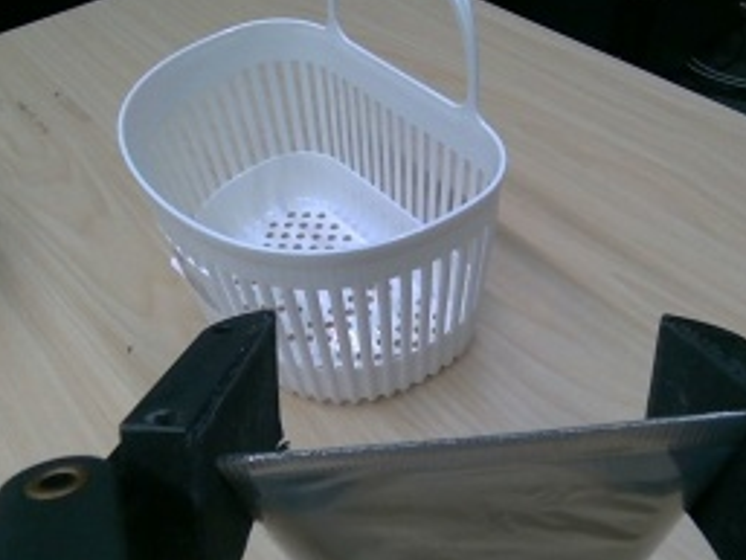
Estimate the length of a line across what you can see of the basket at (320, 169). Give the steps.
True size ≈ 17.5 cm
Edge pixels: (272, 22), (436, 368)
Apparent size = √((436 − 272)² + (368 − 22)²) = 383 px
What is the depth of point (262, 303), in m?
0.222
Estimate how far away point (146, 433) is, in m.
0.066
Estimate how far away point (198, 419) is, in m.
0.069
